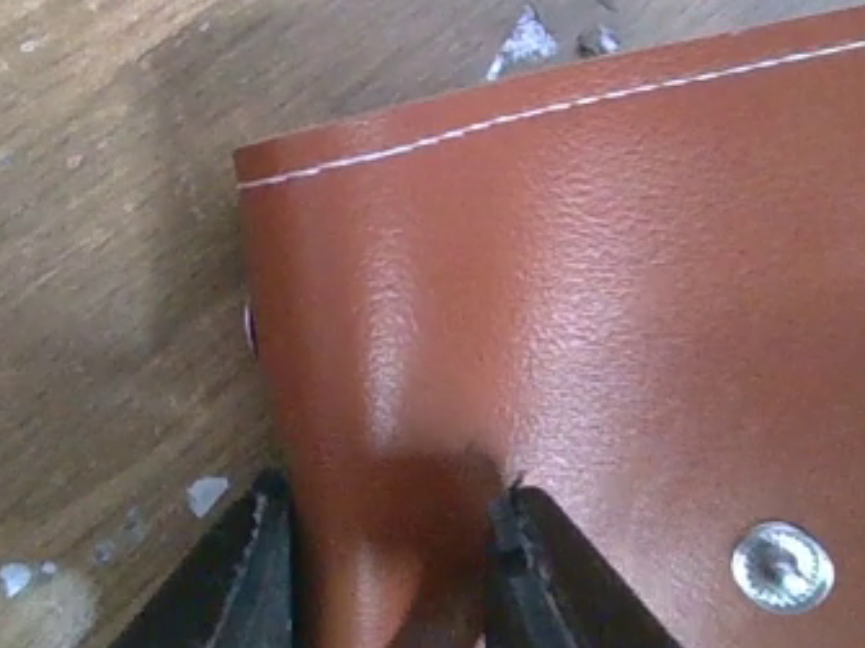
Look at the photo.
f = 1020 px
Whether the metal snap at (781, 566) is to the gripper's right. True or false?
=> true
Quick one: fingertip distance to the reddish-brown card holder at (688, 282)?
=> about 3.9 cm
Seen from my wrist camera, is the metal snap at (781, 566) above or below my line, and how far?
=> down 0.1 cm
